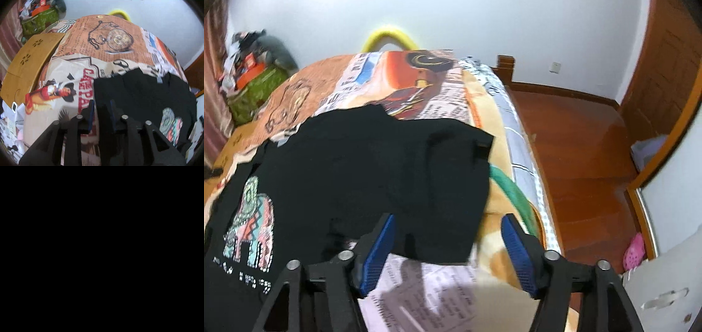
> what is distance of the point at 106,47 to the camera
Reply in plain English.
I'd estimate 323 millimeters.
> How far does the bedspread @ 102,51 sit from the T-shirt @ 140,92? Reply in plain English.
approx 224 millimeters
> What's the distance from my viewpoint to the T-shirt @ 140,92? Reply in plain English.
About 177 millimeters from the camera.
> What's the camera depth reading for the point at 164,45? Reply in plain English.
I'd estimate 396 millimeters.
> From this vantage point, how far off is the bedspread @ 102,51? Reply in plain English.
Roughly 310 millimeters from the viewpoint.
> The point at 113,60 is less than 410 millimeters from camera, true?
yes
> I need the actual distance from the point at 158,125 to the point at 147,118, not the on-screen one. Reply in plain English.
~43 millimeters
